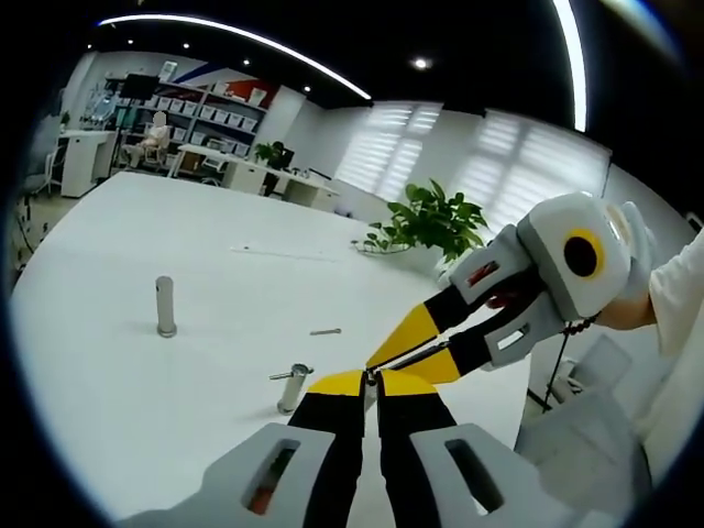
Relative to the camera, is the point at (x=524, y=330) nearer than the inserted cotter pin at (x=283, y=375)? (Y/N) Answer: Y
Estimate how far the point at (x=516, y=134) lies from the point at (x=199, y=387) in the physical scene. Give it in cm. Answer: approx. 315.2 centimetres
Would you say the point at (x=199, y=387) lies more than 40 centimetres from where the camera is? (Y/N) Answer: N
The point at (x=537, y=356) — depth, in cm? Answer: approx. 172.3 centimetres
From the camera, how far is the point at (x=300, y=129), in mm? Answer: approx. 4618 millimetres
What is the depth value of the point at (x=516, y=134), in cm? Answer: approx. 200.7 centimetres
